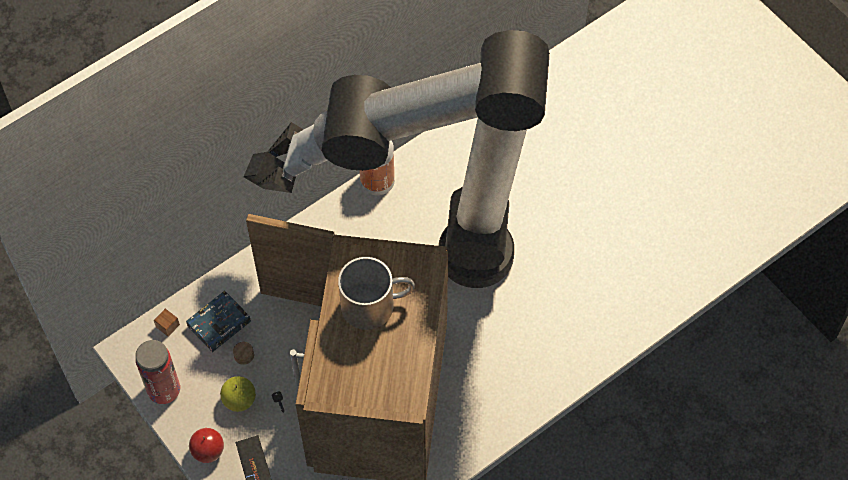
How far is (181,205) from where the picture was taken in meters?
3.558

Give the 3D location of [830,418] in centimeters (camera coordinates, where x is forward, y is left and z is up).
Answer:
(389.9, -95.4, -41.9)

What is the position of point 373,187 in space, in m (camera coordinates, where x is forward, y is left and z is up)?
(3.171, 0.096, 0.100)

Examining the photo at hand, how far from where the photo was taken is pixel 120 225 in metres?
3.459

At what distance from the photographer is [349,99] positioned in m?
2.702

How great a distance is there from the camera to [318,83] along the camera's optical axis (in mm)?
3552

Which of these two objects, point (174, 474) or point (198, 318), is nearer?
point (198, 318)

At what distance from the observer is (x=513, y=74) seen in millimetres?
2556

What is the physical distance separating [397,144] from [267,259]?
108.9cm

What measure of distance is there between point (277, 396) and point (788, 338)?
1.523 meters

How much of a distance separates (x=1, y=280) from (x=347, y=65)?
111.9cm

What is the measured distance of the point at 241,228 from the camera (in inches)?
149.75

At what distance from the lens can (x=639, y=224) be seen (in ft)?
10.377

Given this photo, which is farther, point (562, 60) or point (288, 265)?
point (562, 60)

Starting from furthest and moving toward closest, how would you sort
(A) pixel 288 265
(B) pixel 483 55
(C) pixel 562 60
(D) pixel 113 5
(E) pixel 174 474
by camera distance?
(D) pixel 113 5
(E) pixel 174 474
(C) pixel 562 60
(A) pixel 288 265
(B) pixel 483 55

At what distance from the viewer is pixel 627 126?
327.0 centimetres

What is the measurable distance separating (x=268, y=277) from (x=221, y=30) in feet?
1.654
